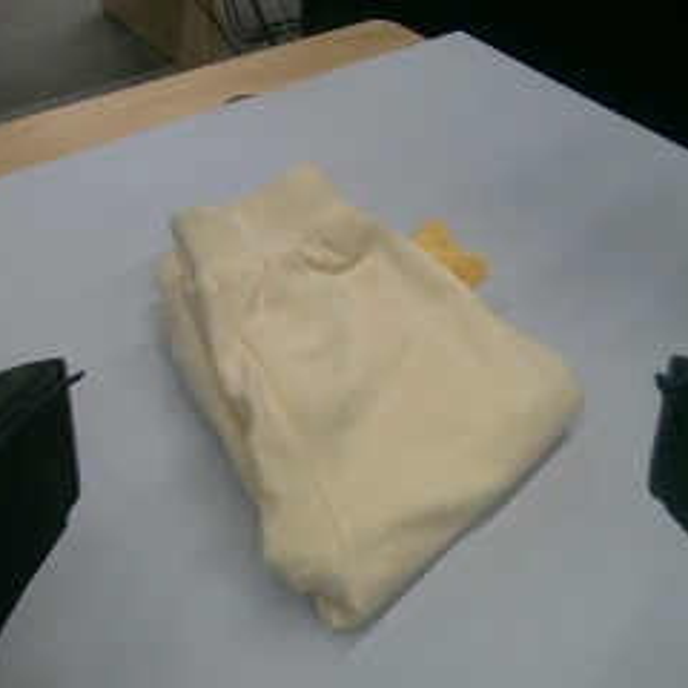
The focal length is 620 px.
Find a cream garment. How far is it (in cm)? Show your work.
Position in the image: (388, 405)
Opposite edges: (172, 220), (470, 517)
Size in the image = sqrt((470 - 172)**2 + (517 - 220)**2) = 421 px
Real size ~ 18.7 cm
Depth = focal length * real size / size in the image = 620 * 18.7 / 421 = 27.5 cm
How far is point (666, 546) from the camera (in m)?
0.277
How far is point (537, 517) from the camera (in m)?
0.281
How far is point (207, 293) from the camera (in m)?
0.276
